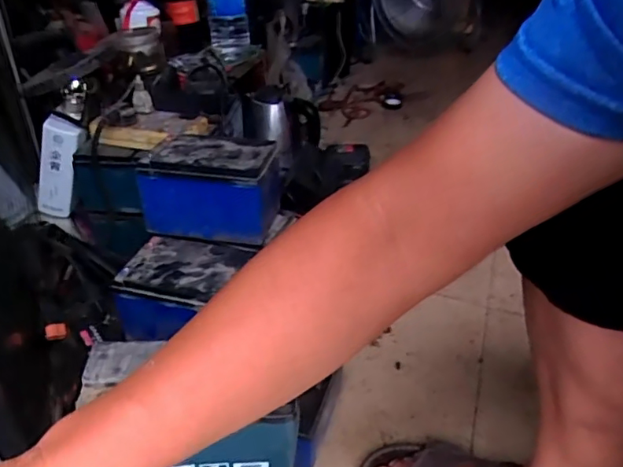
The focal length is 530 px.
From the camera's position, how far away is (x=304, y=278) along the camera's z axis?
312mm

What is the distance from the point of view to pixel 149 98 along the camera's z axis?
32.88 inches

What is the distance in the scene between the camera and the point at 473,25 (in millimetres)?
2643

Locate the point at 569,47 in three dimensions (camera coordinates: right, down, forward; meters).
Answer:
(0.119, -0.086, 0.250)

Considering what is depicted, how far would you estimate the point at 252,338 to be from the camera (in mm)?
291

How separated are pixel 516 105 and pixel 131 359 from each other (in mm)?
355

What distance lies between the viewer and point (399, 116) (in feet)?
5.93

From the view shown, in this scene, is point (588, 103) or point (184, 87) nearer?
point (588, 103)

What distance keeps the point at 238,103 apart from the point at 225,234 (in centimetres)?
44.4

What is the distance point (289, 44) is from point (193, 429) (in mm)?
1668

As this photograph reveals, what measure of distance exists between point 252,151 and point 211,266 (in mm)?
145

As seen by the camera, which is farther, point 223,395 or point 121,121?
point 121,121

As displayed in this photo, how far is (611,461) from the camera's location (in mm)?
469

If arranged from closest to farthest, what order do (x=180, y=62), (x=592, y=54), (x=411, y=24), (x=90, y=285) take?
(x=592, y=54), (x=90, y=285), (x=180, y=62), (x=411, y=24)

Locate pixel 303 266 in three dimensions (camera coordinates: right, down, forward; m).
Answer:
(-0.005, 0.020, 0.315)

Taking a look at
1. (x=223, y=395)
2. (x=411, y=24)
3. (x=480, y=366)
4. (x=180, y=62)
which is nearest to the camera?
(x=223, y=395)

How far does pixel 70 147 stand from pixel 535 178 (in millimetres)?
723

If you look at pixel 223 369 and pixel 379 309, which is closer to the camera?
pixel 223 369

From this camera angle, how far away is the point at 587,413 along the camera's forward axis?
0.45m

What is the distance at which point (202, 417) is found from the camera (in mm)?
277

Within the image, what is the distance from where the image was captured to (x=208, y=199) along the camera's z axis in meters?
0.61

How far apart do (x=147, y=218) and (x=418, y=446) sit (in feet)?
1.51

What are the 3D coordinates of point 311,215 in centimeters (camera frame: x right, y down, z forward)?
(-0.1, -1.1, 34.0)
